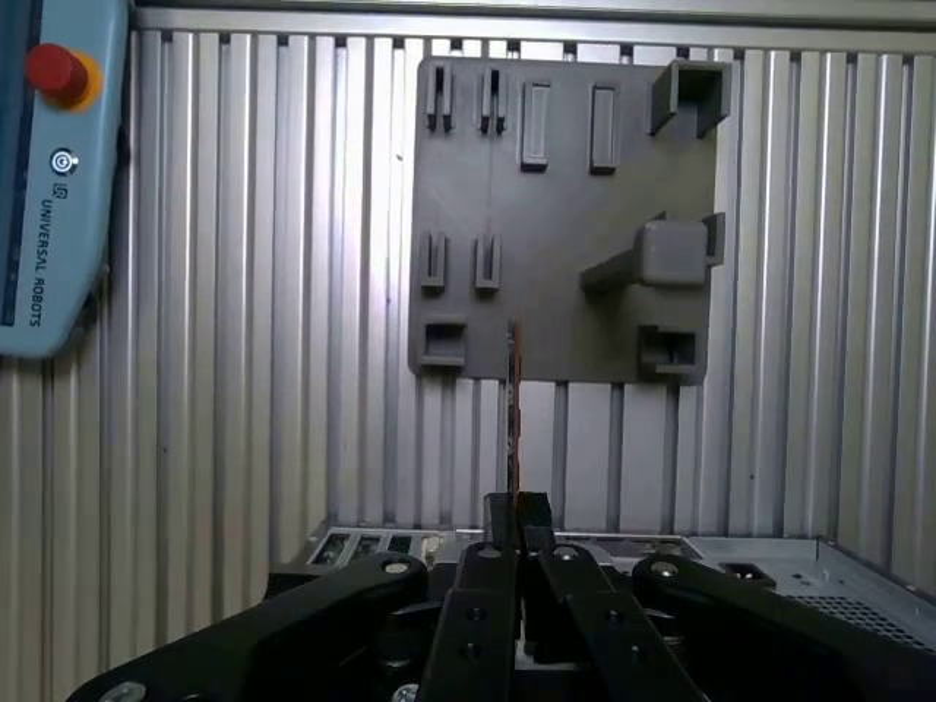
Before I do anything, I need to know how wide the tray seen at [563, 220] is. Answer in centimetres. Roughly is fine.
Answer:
20 cm, roughly.
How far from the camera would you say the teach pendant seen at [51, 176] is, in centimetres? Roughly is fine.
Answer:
Around 35 cm.
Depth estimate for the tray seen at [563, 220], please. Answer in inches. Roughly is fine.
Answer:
I'd say 15 in.
